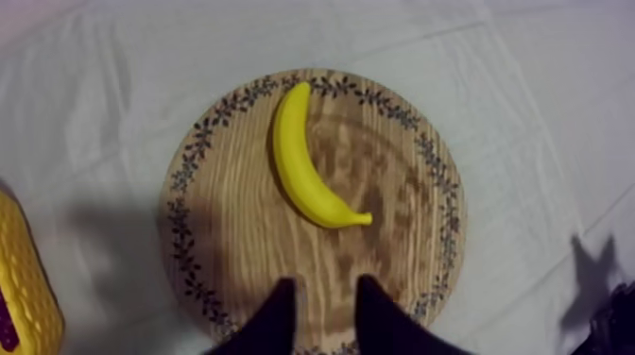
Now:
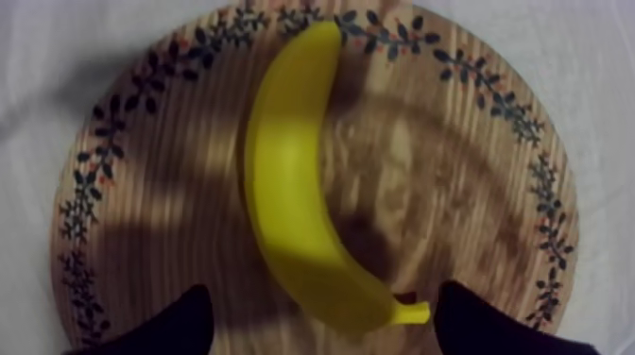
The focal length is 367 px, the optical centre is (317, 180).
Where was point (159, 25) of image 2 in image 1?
[227, 82]
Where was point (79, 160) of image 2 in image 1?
[186, 149]
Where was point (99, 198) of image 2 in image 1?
[196, 168]
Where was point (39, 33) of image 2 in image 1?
[152, 84]
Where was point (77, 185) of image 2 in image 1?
[184, 162]
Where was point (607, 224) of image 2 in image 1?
[506, 178]
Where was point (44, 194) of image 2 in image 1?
[153, 173]
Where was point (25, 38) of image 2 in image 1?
[141, 86]
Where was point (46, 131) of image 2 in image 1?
[158, 137]
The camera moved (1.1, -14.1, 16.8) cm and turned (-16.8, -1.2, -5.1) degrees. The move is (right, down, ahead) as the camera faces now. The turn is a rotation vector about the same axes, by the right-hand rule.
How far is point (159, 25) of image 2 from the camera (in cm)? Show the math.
In image 1: (227, 82)
Lens distortion: too large to triangulate
Estimated depth ≈ 18.0 cm
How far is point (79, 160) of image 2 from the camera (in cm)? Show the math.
In image 1: (186, 149)
Lens distortion: too large to triangulate
Estimated depth ≈ 18.0 cm
